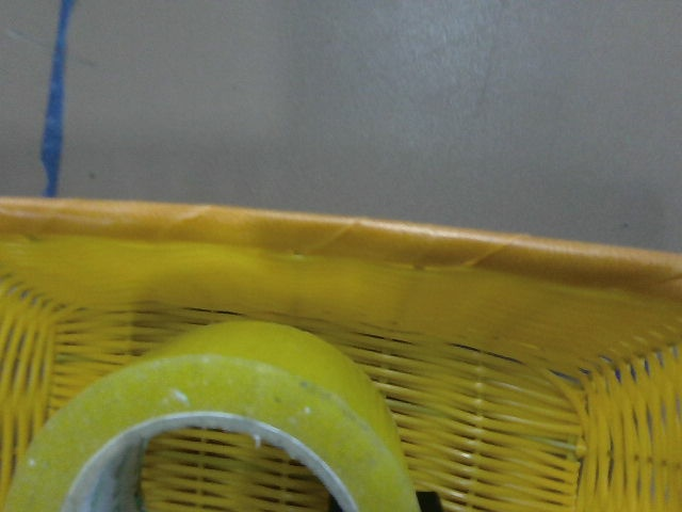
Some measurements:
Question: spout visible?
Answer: no

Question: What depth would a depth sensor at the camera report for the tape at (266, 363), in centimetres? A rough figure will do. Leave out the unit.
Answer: 11

